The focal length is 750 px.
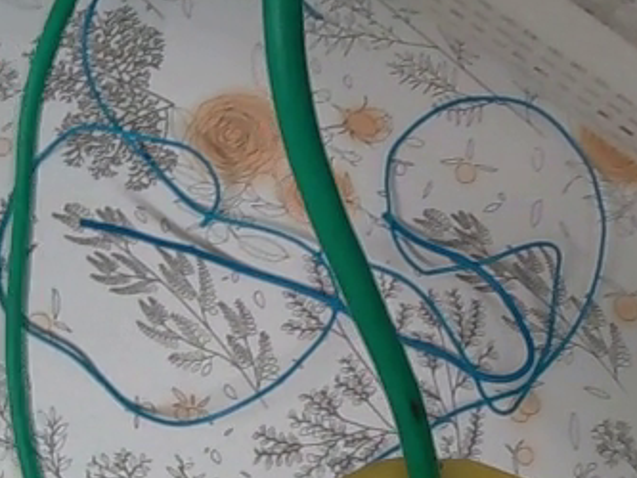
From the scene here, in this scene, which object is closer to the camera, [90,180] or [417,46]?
[90,180]

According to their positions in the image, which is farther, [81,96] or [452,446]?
[81,96]

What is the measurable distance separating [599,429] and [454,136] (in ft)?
0.447

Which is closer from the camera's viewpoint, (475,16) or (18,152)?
(475,16)

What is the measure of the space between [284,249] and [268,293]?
1.9 centimetres

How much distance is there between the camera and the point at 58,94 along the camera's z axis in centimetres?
31.9

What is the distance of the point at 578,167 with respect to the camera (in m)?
0.319

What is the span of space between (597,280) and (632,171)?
0.055 metres

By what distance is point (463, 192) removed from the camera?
314 mm

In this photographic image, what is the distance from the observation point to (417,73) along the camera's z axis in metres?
0.328

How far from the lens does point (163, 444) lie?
0.285m

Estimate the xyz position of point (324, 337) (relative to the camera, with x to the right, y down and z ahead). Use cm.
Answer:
(0.3, 3.8, 29.7)

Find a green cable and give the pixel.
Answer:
(301, 138)

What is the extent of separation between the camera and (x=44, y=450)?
283 millimetres

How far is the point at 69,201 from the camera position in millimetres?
307

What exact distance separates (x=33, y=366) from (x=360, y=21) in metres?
0.194

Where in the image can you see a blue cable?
[507,310]

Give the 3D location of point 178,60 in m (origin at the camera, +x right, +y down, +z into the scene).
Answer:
(-0.058, -0.076, 0.325)

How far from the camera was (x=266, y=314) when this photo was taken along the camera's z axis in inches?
11.75
